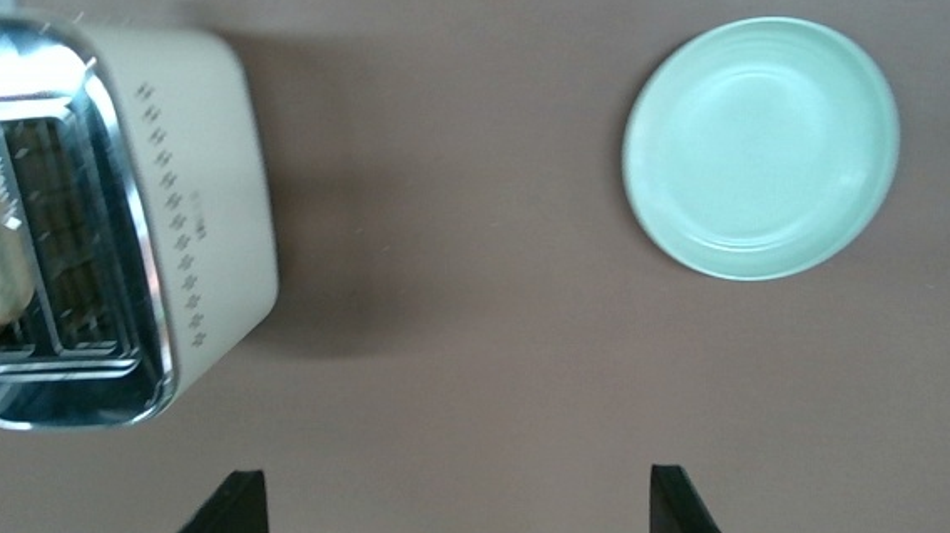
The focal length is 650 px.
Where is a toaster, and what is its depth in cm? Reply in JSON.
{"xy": [109, 137], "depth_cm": 35.2}
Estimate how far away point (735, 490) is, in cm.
59.2
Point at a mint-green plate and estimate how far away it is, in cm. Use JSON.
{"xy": [763, 129], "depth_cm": 49.8}
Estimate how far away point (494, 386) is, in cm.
57.9
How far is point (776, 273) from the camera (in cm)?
51.5
